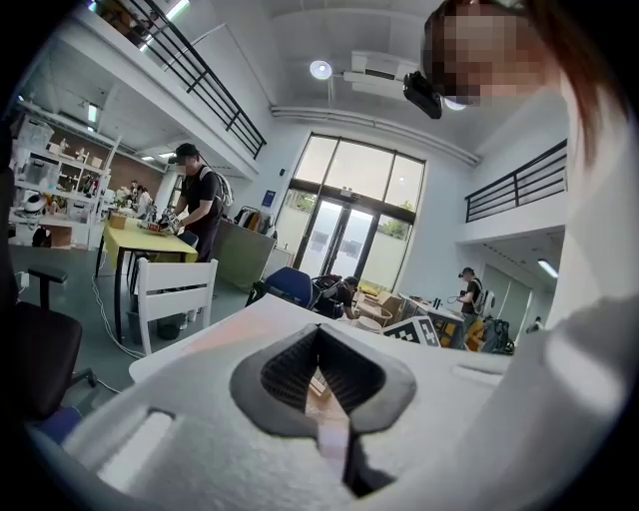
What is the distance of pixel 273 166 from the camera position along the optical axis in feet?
12.749

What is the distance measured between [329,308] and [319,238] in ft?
7.899

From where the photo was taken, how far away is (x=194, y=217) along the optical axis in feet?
3.786

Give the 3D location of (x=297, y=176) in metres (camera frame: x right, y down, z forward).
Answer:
(-0.628, -2.218, 4.115)

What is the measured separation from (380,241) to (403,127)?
121.36 inches

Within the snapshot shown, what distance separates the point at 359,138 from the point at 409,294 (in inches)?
177.91

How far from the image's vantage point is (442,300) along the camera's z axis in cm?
309.5

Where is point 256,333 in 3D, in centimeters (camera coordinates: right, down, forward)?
(-20.7, 27.4, 44.3)

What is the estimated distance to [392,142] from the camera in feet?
11.063

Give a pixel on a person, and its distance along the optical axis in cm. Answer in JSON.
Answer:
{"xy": [199, 210], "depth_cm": 116.1}

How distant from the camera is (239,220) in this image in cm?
342.9

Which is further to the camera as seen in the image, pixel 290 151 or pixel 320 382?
pixel 290 151

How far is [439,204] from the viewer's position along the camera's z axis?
10.432 feet

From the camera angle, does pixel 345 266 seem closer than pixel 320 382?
No

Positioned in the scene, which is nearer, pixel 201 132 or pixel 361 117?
pixel 201 132

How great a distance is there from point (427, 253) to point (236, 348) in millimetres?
4093

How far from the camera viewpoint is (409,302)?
248.0 cm

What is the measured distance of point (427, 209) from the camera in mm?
3246
